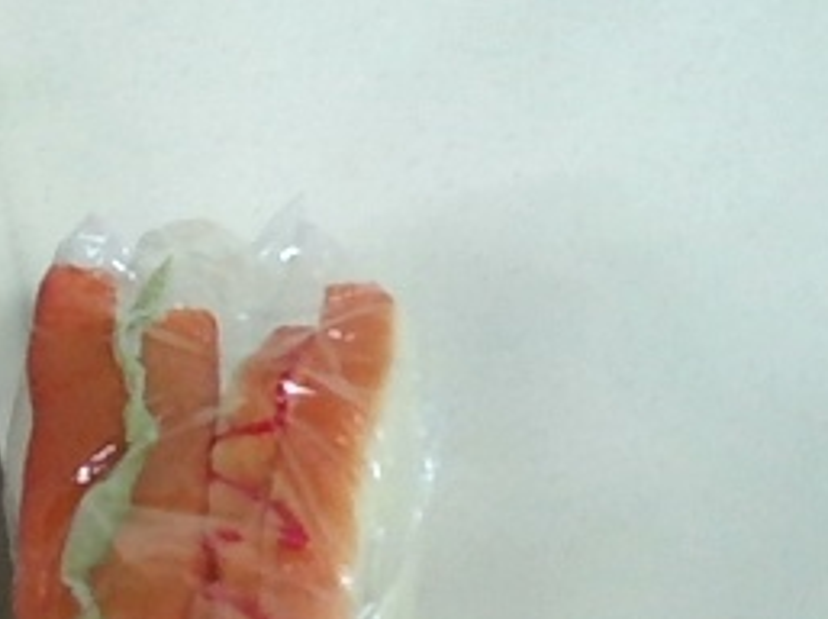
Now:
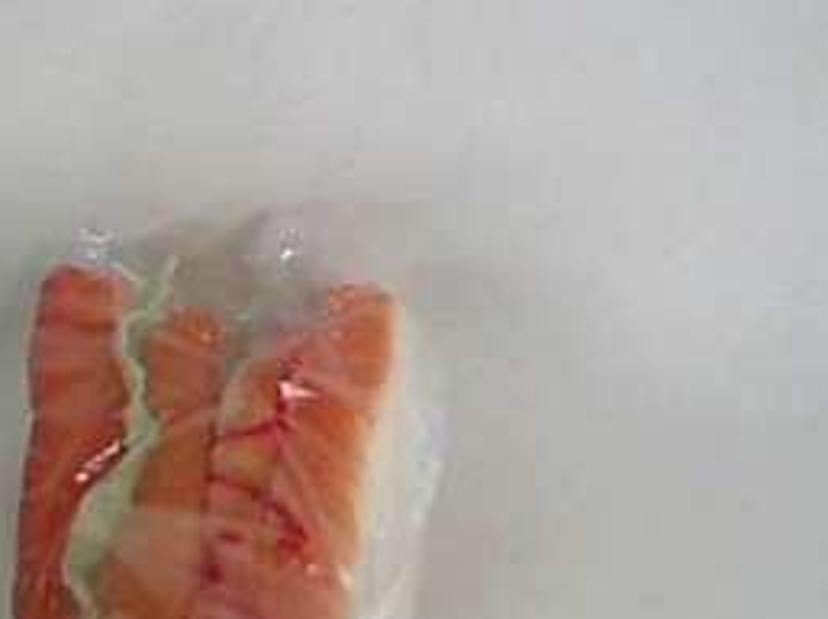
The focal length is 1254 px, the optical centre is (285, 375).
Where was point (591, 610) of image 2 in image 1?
[576, 391]
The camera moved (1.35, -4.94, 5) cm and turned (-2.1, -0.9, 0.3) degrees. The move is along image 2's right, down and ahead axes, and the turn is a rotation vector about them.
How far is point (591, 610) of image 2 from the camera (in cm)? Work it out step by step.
Match in image 1: (576, 391)
Lens distortion: small
With the camera's turn undone = (576, 391) rotated by (2.1, 0.9, -0.3) degrees = (597, 343)
Disparity in y = 343 - 610 = -267 px
Pixels from centre = 343 - 375 = -32 px
Depth = (focal length · move down - pixels from centre · move ahead) / disparity = (1254 · (-4.94) - (-32) · 5) / (-267) = (-6194.76 - (-160)) / (-267) = -6034.76 / (-267) = 22.6 cm
